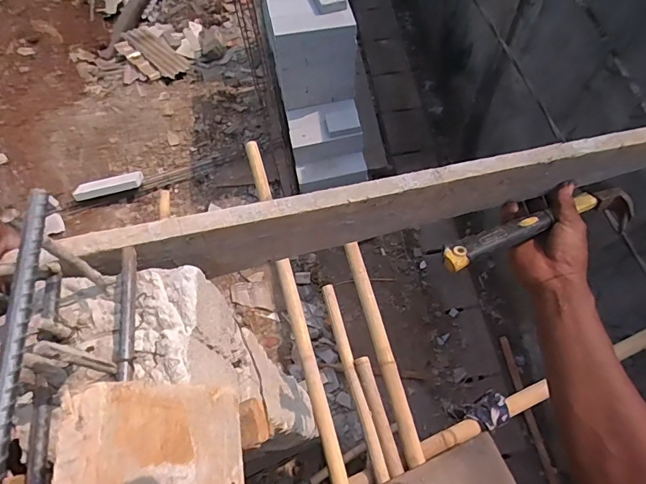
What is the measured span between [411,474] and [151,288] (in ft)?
3.803

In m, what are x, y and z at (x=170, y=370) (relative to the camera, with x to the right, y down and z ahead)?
(-0.108, 0.091, 0.302)

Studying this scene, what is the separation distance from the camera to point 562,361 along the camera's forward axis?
16.14 inches

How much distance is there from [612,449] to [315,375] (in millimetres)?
960

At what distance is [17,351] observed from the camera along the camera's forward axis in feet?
0.671

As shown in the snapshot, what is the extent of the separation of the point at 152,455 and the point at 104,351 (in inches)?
5.54

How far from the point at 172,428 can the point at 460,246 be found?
1.039 ft

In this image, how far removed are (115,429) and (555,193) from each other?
481mm

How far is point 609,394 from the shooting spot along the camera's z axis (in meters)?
0.366

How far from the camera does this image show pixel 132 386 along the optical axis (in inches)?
7.95

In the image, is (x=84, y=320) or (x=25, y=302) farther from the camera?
(x=84, y=320)

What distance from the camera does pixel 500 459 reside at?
1204mm

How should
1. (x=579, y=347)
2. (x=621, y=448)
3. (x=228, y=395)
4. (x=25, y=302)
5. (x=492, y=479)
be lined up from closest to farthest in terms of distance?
(x=25, y=302) < (x=228, y=395) < (x=621, y=448) < (x=579, y=347) < (x=492, y=479)

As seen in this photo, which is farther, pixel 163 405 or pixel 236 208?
pixel 236 208

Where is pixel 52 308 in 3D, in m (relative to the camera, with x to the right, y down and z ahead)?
(-0.195, 0.048, 0.315)

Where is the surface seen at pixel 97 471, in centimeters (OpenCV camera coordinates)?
(-8.8, 9.0, 16.9)

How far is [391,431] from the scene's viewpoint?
4.396ft

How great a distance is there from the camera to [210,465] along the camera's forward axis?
0.846 feet

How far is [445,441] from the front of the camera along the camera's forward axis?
1.354 m

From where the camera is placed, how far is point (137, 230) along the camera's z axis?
13.81 inches

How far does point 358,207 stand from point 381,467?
3.897ft

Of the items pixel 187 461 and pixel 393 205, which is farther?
pixel 393 205

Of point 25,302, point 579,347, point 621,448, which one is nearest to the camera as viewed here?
point 25,302
